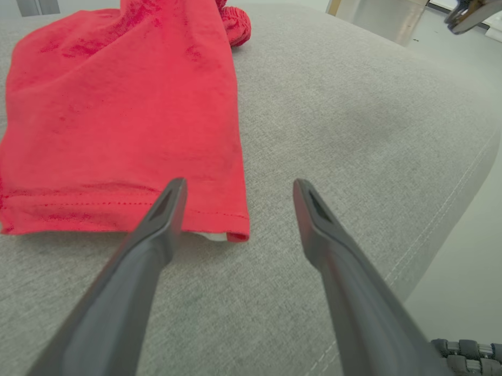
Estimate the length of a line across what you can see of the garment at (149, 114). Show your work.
Physical span ~ 12.8 cm
Endpoints: (7, 114), (237, 114)
Span in pixels = 237 - 7 = 230 px
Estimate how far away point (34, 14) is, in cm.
54.1
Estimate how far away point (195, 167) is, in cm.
14.5
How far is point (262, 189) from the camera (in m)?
0.18
